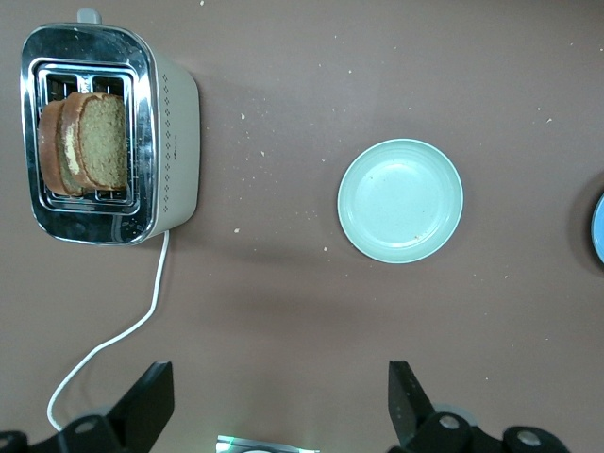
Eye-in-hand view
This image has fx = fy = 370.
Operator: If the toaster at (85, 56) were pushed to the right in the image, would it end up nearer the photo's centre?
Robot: yes
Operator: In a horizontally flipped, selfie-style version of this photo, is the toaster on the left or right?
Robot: right
